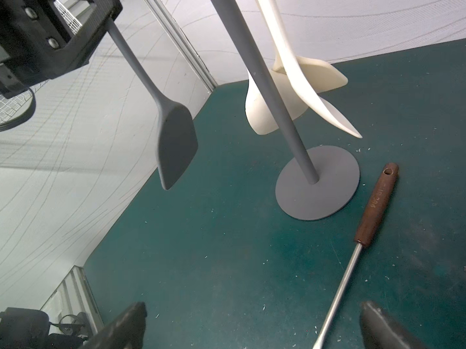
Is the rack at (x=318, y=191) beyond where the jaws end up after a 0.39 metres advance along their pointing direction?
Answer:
No
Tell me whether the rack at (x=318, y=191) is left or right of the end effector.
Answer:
right
